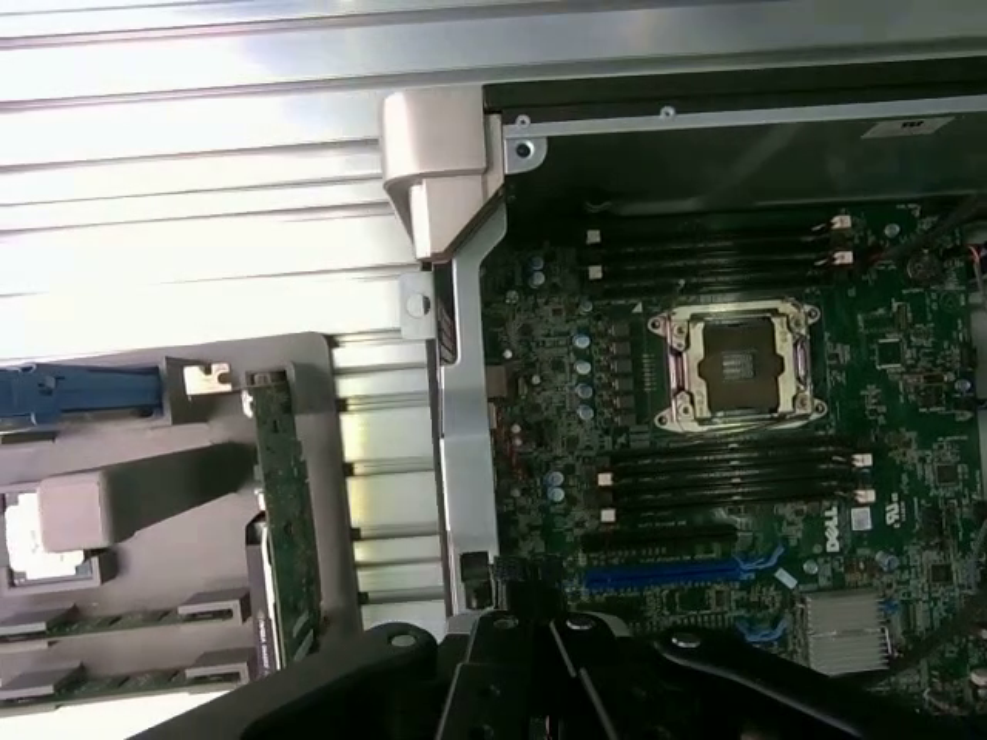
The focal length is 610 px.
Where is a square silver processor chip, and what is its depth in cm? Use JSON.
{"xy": [737, 355], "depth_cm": 35.3}
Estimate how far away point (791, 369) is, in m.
0.352
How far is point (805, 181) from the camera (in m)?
0.312
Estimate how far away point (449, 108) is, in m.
0.205
